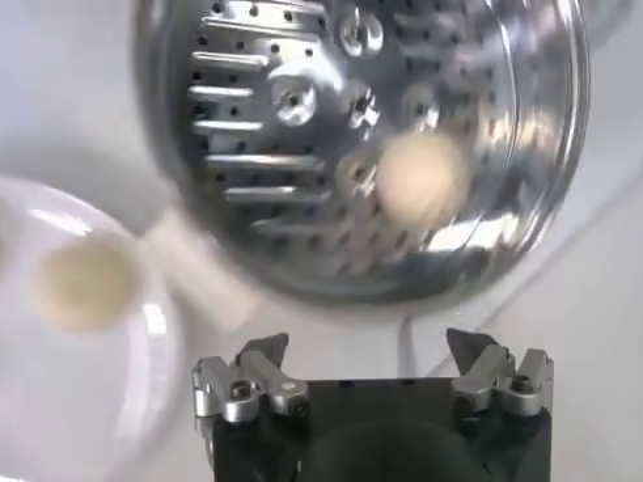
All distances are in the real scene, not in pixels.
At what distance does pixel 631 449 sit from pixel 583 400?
142 millimetres

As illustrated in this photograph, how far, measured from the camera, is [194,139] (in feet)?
1.002

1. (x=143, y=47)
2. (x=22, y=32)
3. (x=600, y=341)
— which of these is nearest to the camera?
(x=143, y=47)

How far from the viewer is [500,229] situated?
0.315 metres

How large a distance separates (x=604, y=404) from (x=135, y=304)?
643 mm

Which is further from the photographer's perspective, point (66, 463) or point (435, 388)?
point (66, 463)

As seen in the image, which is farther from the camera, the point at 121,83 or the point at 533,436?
the point at 121,83

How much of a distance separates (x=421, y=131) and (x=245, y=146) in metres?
0.133

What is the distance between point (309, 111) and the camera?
12.58 inches

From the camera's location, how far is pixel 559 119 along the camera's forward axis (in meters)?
0.301

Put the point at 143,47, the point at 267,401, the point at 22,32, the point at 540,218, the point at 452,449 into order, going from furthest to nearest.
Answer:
1. the point at 22,32
2. the point at 540,218
3. the point at 143,47
4. the point at 267,401
5. the point at 452,449

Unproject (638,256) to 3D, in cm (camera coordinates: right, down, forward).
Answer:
(46.1, 2.2, 58.5)

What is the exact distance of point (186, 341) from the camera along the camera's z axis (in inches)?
18.04

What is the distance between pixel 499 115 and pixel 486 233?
0.101 metres

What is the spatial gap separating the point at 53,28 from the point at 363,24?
0.290 metres

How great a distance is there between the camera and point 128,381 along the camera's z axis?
44.8 cm

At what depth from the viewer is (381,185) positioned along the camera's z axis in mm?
325

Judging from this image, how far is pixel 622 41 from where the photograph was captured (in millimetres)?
545

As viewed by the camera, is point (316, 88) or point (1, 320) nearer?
point (316, 88)

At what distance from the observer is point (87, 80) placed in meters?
0.422

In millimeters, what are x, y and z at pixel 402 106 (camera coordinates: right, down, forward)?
(63, -104, 331)

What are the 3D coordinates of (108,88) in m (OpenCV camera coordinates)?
(-0.200, -0.144, 0.426)

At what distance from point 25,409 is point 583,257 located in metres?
0.669
